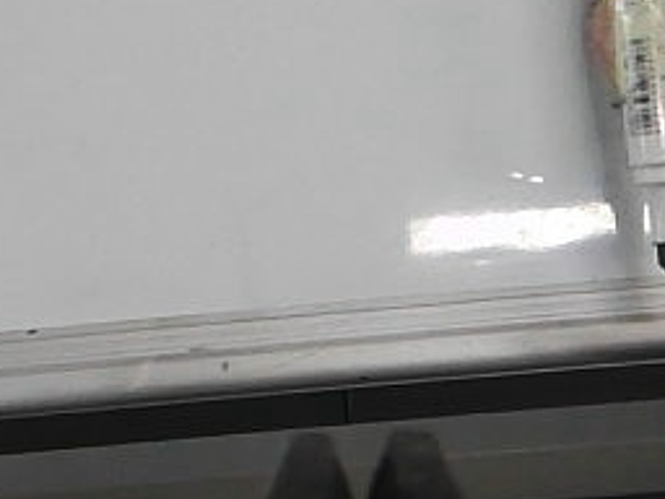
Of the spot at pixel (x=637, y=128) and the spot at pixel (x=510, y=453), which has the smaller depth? The spot at pixel (x=637, y=128) is in front.
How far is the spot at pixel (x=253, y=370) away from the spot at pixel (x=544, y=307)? Just about 74 mm.
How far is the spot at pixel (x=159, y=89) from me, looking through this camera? The depth is 326 mm.
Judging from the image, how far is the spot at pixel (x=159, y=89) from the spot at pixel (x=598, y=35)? Straight line: 112 mm.
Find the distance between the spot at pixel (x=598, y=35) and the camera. About 317 mm from the camera.
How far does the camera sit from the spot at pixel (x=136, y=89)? Close to 326 mm.
